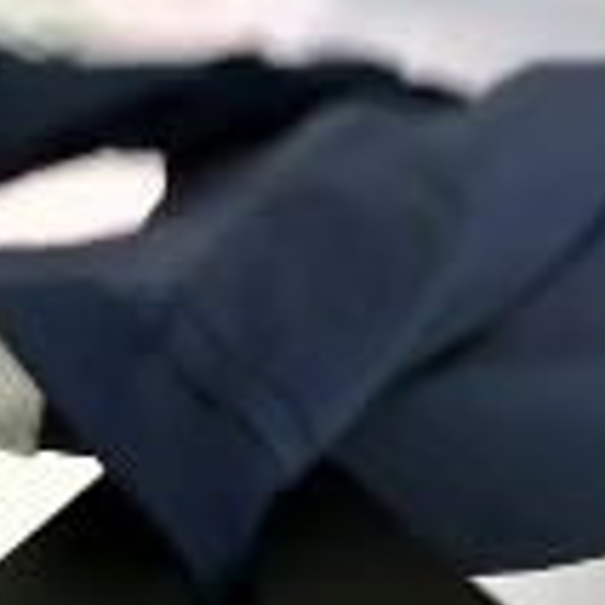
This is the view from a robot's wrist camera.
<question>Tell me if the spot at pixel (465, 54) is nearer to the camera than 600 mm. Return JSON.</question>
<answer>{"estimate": false}</answer>
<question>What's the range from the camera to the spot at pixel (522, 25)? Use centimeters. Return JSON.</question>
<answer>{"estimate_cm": 83.8}</answer>
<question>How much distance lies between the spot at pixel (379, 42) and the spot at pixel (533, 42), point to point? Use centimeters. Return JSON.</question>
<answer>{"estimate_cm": 12.3}</answer>
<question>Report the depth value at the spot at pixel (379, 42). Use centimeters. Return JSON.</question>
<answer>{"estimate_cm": 76.3}</answer>
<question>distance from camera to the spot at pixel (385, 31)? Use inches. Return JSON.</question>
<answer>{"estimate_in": 30.2}</answer>
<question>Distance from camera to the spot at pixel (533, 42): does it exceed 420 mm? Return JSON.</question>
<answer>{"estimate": true}</answer>
